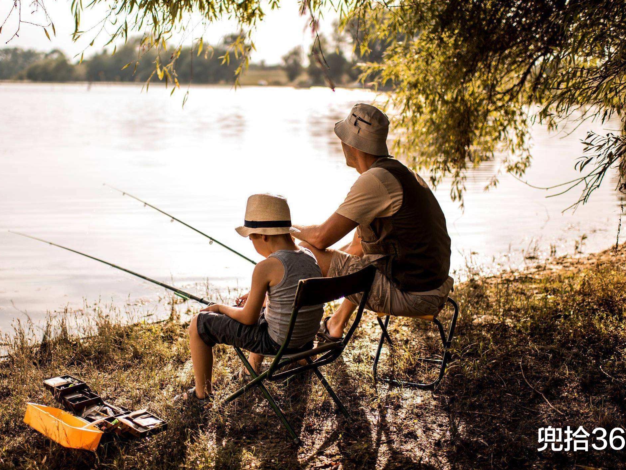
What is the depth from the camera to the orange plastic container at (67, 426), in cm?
309.2
